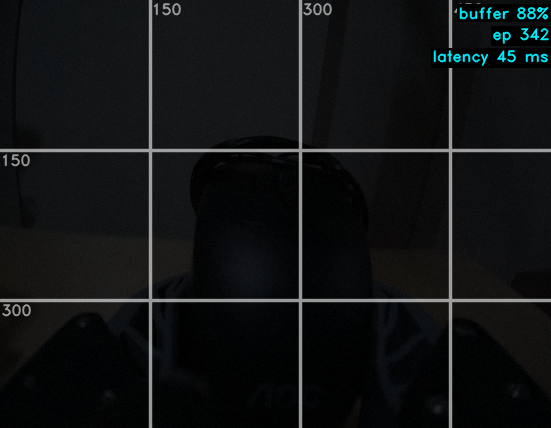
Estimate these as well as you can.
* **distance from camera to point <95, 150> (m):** 1.185
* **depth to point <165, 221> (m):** 1.358
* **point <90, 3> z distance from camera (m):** 0.974
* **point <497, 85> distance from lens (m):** 1.286
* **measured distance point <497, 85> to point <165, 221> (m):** 1.795
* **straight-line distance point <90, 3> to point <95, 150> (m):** 0.617
